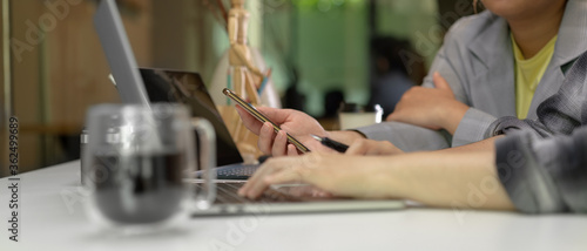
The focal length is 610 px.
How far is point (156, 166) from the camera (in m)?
0.508
